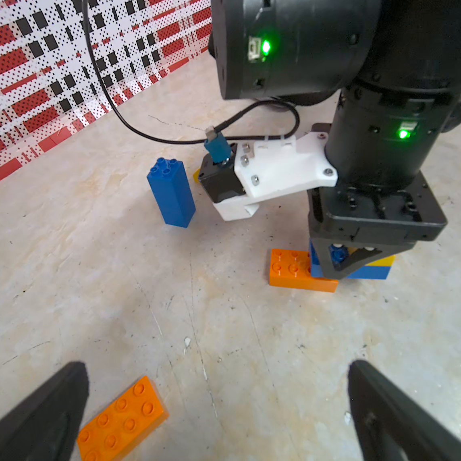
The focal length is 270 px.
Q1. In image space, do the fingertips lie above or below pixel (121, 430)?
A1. Above

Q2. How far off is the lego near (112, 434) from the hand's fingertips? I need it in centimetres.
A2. Approximately 16.4 cm

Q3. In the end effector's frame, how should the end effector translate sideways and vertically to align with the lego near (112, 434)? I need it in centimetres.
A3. 7.6 cm left / 13.6 cm down

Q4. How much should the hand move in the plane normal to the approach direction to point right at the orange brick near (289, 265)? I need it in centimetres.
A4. 7.5 cm right / 7.2 cm down

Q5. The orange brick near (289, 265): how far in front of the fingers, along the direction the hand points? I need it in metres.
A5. Approximately 0.162 m

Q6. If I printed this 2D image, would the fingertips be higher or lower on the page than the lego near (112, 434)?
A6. Higher

